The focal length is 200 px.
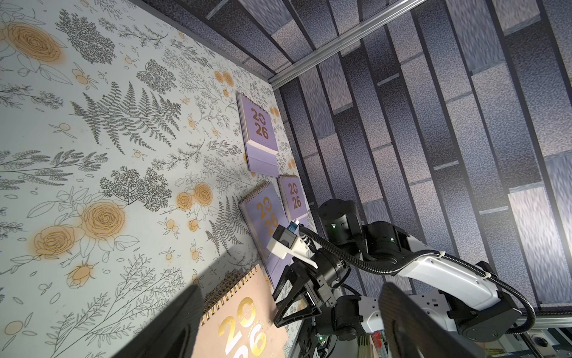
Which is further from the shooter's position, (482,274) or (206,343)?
(482,274)

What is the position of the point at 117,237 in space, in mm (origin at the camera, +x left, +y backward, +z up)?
(205, -239, -66)

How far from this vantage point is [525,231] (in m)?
0.624

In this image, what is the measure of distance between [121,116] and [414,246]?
0.517 metres

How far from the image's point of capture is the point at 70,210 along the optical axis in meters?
0.210

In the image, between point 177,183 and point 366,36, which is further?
point 366,36

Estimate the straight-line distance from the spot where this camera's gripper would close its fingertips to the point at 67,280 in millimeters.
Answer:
243

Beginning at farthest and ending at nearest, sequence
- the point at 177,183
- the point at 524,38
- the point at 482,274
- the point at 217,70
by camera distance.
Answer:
the point at 524,38 > the point at 217,70 > the point at 482,274 > the point at 177,183

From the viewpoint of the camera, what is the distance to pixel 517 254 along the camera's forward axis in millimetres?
640

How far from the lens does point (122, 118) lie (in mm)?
280

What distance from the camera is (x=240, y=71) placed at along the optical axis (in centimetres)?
62.0

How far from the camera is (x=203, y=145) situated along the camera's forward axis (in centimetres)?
39.9

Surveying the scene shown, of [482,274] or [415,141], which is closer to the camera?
[482,274]

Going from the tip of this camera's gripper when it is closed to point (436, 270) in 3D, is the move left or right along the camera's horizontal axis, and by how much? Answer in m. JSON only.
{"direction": "right", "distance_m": 0.257}

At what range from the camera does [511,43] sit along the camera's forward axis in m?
0.586

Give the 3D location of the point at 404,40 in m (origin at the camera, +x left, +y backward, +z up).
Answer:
(-0.396, -0.688, 0.442)

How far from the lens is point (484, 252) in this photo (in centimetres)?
67.2

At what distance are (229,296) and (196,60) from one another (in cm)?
45.8

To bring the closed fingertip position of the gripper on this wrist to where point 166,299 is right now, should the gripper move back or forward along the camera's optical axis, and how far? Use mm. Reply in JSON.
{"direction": "forward", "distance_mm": 171}

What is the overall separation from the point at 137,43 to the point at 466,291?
698 millimetres

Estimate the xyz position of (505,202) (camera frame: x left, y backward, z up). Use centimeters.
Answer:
(-68.4, -63.3, -7.3)

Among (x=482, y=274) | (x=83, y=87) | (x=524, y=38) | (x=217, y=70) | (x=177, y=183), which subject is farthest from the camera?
(x=524, y=38)

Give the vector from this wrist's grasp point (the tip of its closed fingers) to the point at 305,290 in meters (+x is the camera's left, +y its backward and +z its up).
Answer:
(-0.027, -0.244, -0.127)

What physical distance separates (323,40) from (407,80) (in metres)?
0.329

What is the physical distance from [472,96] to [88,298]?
0.961 m

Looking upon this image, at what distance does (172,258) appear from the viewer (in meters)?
0.288

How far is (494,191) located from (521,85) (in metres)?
0.301
